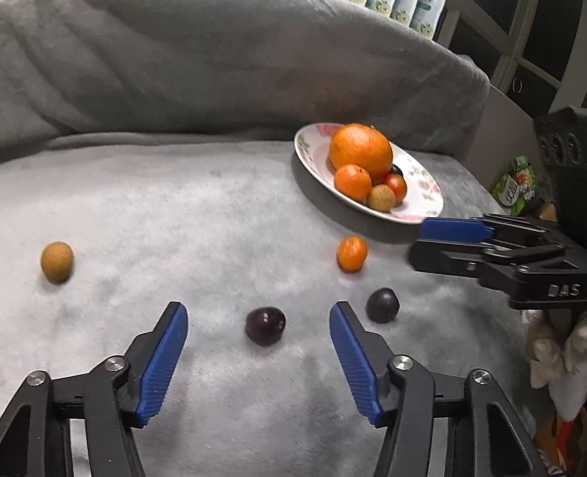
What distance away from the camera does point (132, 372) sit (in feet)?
0.219

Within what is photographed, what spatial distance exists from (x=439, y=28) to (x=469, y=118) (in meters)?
1.126

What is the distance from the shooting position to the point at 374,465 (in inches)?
4.76

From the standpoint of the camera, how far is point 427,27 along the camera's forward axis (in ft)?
1.470

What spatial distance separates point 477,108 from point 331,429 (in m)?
0.566

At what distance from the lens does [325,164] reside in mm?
316

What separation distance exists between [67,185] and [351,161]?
0.278 meters

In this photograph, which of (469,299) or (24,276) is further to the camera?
(469,299)

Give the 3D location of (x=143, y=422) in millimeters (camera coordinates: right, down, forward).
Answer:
(-38, 49, 56)

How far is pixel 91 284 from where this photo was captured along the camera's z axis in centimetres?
15.2

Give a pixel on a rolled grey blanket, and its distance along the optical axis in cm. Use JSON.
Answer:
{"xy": [181, 63], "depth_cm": 22.3}

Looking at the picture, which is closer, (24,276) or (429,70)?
(24,276)

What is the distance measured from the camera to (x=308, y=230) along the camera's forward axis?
0.243m

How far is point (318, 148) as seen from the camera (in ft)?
1.045

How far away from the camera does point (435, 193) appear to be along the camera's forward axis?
304mm

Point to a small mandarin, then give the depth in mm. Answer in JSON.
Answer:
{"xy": [352, 254], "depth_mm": 217}

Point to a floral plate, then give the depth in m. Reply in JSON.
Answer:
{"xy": [423, 191], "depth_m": 0.313}

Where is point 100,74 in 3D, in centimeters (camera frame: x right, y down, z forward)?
(-18.0, -15.8, 19.5)

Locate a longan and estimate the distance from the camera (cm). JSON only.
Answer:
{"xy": [56, 262], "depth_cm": 13.7}

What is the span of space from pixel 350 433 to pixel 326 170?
0.256m

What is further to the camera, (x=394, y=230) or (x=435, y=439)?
(x=394, y=230)
